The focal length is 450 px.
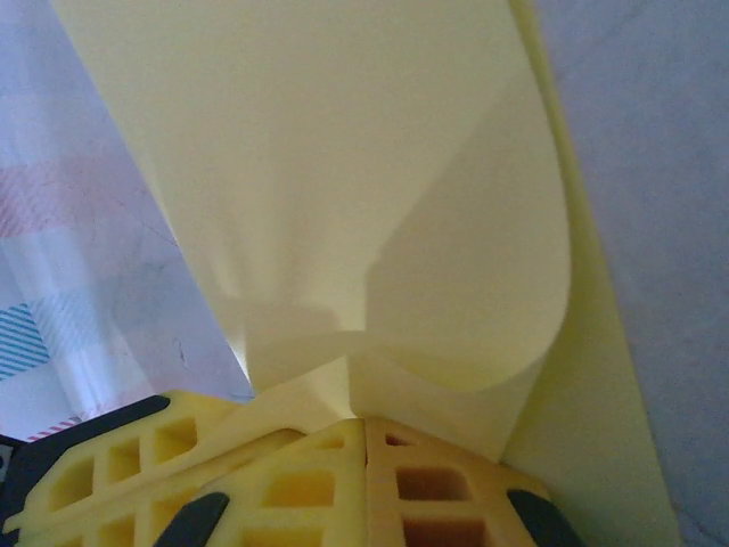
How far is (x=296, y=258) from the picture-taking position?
3.48 inches

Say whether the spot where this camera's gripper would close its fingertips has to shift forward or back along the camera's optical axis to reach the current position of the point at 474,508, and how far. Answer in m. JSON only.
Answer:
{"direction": "back", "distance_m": 0.034}

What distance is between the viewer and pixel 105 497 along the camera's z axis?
0.092 meters

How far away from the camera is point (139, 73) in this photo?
0.105 m

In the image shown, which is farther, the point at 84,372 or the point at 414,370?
the point at 84,372

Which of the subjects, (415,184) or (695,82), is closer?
(695,82)

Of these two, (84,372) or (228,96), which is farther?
(84,372)

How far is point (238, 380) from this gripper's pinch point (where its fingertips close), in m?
0.057

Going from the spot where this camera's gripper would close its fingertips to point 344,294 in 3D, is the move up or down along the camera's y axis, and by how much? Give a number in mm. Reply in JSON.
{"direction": "up", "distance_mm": 32}

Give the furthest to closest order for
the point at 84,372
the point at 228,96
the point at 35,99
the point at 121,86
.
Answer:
1. the point at 84,372
2. the point at 35,99
3. the point at 121,86
4. the point at 228,96

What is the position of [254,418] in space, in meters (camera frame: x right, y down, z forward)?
(-0.024, 0.033, 0.102)

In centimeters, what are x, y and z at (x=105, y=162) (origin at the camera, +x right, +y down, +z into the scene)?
(-9.0, -4.0, 15.7)

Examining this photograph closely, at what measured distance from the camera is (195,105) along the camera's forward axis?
0.093m

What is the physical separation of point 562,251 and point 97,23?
12.4 centimetres

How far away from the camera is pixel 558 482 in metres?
0.062

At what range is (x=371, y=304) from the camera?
7.8 centimetres

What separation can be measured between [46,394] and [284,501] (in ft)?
2.289

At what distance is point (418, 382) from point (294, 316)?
1.29 inches

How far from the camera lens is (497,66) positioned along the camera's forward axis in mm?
50

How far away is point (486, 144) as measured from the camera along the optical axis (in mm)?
54

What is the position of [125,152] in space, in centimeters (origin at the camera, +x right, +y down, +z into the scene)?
(-7.3, -3.8, 13.9)

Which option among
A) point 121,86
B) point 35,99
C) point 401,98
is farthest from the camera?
point 35,99

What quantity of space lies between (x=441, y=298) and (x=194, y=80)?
0.220 feet

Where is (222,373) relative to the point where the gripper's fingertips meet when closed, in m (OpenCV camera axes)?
(-0.045, -0.004, 0.049)

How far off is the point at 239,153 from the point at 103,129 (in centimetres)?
8.8

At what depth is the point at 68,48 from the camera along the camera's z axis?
14.5 cm
